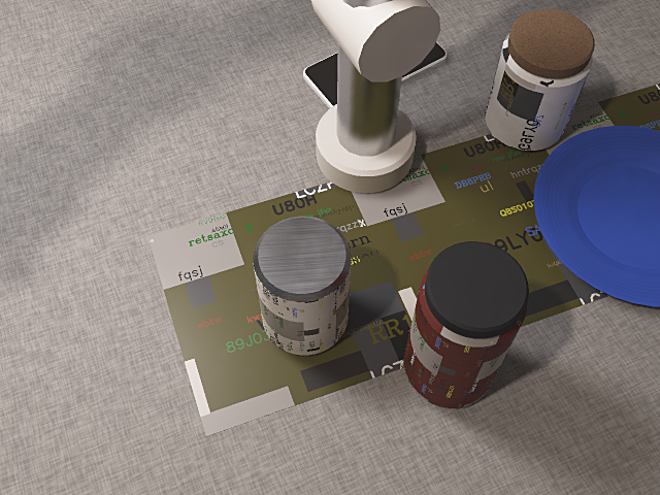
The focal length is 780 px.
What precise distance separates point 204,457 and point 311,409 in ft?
0.305

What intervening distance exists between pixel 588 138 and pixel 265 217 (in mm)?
325

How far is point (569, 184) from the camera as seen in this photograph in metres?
0.744

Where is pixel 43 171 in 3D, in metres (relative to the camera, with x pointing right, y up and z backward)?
(-0.278, 0.074, -0.760)

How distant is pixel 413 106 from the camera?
31.64 inches

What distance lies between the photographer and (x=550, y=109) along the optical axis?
715 mm

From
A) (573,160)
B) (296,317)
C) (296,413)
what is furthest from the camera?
(573,160)

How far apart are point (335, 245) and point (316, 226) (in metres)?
0.023

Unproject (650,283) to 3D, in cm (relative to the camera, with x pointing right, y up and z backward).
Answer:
(28.2, -3.1, -68.8)

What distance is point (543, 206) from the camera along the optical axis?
28.55 inches

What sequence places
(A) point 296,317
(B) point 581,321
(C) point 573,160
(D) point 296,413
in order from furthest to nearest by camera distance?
(C) point 573,160 > (B) point 581,321 > (D) point 296,413 > (A) point 296,317

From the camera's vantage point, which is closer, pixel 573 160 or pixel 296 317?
pixel 296 317

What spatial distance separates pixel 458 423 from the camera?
63.5cm

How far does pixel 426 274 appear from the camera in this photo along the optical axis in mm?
553

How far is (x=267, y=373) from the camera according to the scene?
65.5 centimetres

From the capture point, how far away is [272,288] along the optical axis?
1.882ft

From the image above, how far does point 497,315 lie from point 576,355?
0.185m

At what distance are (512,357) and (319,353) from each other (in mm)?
164

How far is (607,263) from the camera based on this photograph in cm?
70.1

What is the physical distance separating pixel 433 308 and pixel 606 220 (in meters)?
0.286

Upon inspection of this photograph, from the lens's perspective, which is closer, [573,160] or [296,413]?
[296,413]

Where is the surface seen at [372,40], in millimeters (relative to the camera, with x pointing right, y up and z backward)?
(31, 152, -575)

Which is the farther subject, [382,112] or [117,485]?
[382,112]
